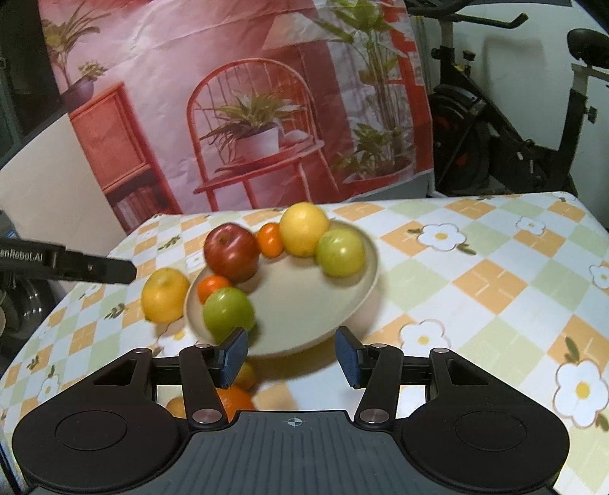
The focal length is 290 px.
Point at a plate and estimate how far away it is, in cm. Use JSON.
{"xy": [301, 305], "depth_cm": 26.0}
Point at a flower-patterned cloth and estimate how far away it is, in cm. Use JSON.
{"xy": [502, 281], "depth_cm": 20.5}
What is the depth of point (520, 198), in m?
0.30
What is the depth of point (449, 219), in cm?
30.5
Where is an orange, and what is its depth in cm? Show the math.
Pixel: (269, 238)
Edge pixels: (265, 224), (273, 257)
Size in the image = sqrt((273 - 265)^2 + (257 - 224)^2) = 34 px
True size ≈ 4.0 cm
Distance = focal length * true size / size in the image = 290 * 4.0 / 34 = 34.1 cm
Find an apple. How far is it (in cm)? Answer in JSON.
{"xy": [231, 251], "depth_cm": 27.8}
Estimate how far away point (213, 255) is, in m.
0.28
